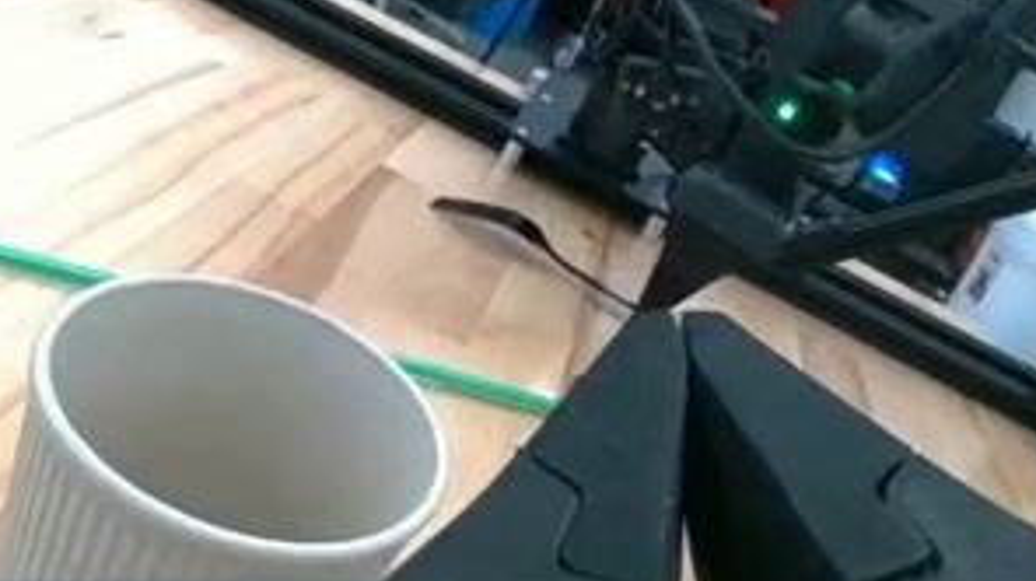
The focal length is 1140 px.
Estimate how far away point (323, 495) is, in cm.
25.7
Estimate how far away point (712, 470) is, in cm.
8.8
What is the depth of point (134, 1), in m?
0.702
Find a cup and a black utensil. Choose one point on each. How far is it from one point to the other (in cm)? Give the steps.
Cup: at (232, 453), depth ≈ 26.0 cm
Black utensil: at (516, 222), depth ≈ 66.2 cm
Gap in the image plane ≈ 5.6 cm
Depth gap = 66.2 - 26.0 = 40.2 cm
Distance = sqrt(gap in the image plane^2 + depth gap^2) = sqrt(5.6^2 + 40.2^2) = 40.6 cm
